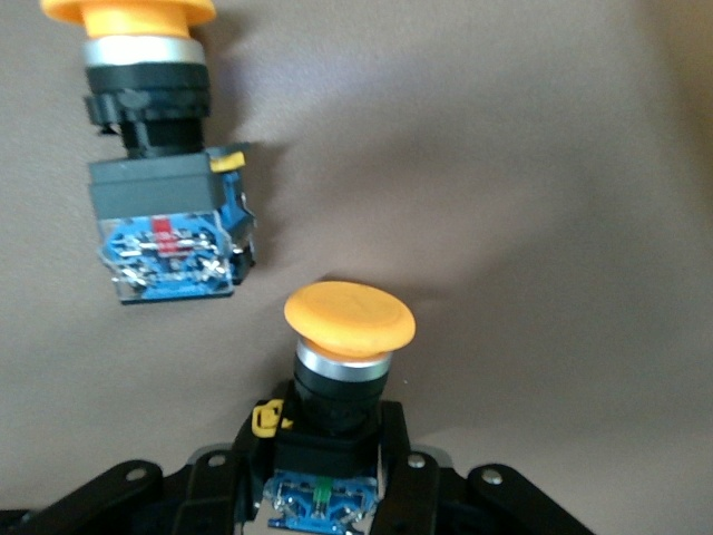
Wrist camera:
Between the point at column 623, row 414 and the point at column 685, row 114, what's closest to the camera? Format: JSON
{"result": "point at column 685, row 114"}
Taking depth into account, what's the distance between the point at column 428, row 126 and the point at column 210, row 353 (centimetres)? Format: JSON
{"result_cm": 11.0}
Depth check: which is nearer the camera, the point at column 208, row 361 or the point at column 428, row 126? Format: JSON
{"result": "point at column 428, row 126"}
